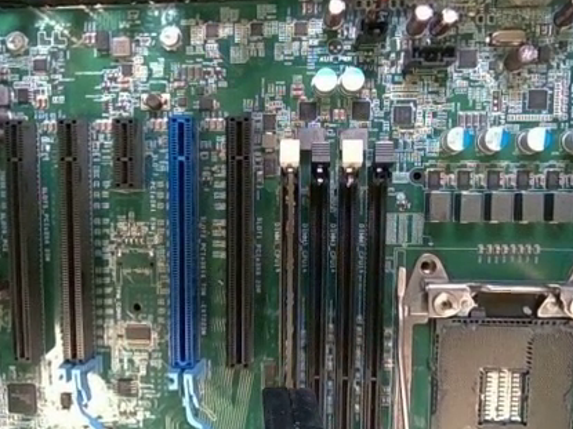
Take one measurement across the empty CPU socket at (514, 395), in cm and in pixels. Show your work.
True size ≈ 4.8 cm
Opposite edges: (436, 393), (572, 397)
Size in pixels = √((572 − 436)² + (397 − 393)²) = 136 px
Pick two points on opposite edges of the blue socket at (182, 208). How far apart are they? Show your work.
True size ≈ 9.0 cm
Opposite edges: (182, 113), (184, 368)
Size in pixels = √((184 − 182)² + (368 − 113)²) = 255 px
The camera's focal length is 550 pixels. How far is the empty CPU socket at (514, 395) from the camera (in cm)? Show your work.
Distance from the camera = focal length × true size ÷ size in pixels = 550 × 4.8 ÷ 136 = 19.4 cm
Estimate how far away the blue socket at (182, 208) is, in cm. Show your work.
Distance from the camera = focal length × true size ÷ size in pixels = 550 × 9.0 ÷ 255 = 19.4 cm
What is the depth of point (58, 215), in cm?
20.2
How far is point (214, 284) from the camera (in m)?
0.20
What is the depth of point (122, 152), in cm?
19.2
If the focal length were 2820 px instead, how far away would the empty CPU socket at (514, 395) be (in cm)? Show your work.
Distance from the camera = focal length × true size ÷ size in pixels = 2820 × 4.8 ÷ 136 = 99.5 cm
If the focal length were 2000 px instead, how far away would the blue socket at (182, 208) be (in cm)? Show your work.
Distance from the camera = focal length × true size ÷ size in pixels = 2000 × 9.0 ÷ 255 = 70.6 cm
